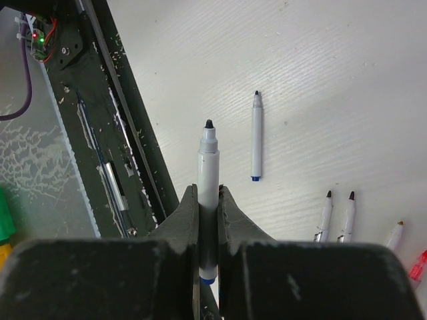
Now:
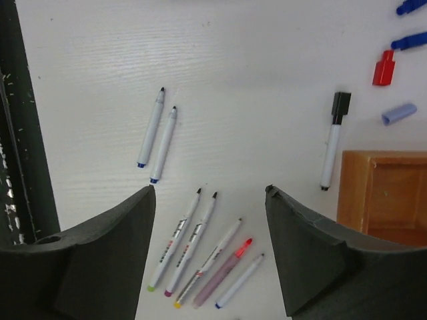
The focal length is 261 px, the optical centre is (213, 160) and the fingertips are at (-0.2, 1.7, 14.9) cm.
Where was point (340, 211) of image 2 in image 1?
out of view
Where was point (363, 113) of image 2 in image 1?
out of view
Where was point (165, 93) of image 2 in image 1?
[261, 96]
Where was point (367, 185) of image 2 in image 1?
out of view
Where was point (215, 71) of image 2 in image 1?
[310, 50]
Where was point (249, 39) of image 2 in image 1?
out of view
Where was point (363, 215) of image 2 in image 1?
out of view
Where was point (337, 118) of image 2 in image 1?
out of view
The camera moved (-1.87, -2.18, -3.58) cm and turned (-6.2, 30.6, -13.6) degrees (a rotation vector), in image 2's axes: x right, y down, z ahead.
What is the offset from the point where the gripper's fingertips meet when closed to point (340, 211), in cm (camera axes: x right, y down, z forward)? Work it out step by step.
Same point in image 1: out of view, so can't triangulate
Depth by eye: about 28.1 cm
Right of the camera = (x - centre x) * depth / focal length = (340 - 213) * 28.1 / 261 = 13.7 cm
Down from the camera = (y - centre y) * depth / focal length = (211 - 160) * 28.1 / 261 = 5.5 cm
Offset = (right, down, depth) - fingertips = (13.7, 5.5, 28.1) - (-0.2, 1.7, 14.9) = (13.9, 3.8, 13.2) cm
Is that point where the fingertips would close? no
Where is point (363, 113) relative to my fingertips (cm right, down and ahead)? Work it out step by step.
Same point in image 1: out of view, so can't triangulate
Depth by eye: about 27.3 cm
Right of the camera: about 15.8 cm
Down from the camera: about -5.1 cm
Offset = (right, down, depth) - fingertips = (15.8, -5.1, 27.3) - (-0.2, 1.7, 14.9) = (16.0, -6.8, 12.4) cm
Is that point where the fingertips would close? no
